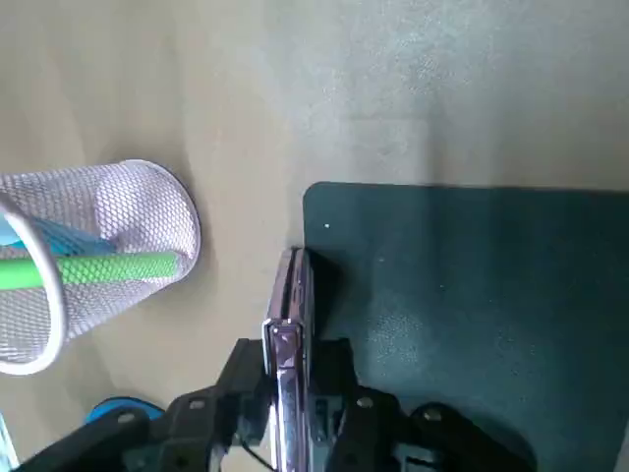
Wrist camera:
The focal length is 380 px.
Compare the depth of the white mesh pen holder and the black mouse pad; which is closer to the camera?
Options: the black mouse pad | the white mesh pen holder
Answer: the black mouse pad
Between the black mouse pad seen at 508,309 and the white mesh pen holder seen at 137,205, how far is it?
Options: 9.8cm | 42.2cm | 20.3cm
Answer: 20.3cm
